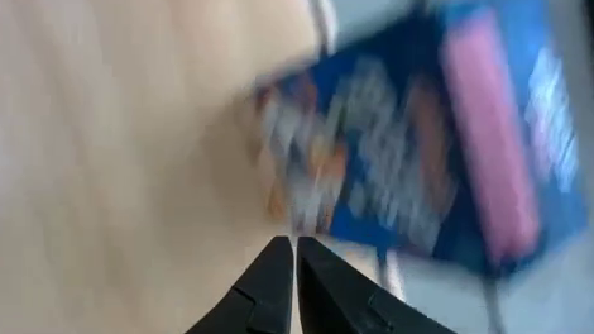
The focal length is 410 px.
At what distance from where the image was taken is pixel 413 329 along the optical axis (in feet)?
0.20

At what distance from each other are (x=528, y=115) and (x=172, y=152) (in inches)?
5.40

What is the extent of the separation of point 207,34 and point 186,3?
0.65 inches

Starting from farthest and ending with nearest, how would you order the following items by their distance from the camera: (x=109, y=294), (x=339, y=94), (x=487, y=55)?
(x=109, y=294) → (x=339, y=94) → (x=487, y=55)

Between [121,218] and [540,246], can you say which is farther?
[121,218]

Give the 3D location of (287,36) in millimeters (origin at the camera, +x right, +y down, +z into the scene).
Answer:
(-5, -66, 213)

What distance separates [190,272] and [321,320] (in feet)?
0.40

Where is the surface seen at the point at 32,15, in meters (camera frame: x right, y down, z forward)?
(-0.105, -0.060, 0.157)

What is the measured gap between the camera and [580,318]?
1.98 meters

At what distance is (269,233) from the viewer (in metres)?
0.21

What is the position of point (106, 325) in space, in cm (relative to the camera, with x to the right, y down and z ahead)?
(-8.1, 6.7, 16.6)

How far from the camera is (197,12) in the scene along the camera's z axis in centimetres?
19.1

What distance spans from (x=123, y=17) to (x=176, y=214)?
0.290 feet

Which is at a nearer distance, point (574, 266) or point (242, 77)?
point (242, 77)

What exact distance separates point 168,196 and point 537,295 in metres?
2.04

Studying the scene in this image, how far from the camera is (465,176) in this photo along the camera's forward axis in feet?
0.34

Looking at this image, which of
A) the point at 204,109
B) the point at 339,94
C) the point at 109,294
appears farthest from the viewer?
the point at 204,109

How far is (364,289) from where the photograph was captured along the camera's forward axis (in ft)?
0.25

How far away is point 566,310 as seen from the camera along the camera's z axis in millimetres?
1922

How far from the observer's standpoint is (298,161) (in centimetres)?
16.7

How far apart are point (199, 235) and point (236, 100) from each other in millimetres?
67

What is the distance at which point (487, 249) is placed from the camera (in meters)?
0.10

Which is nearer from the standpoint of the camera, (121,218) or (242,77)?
(121,218)
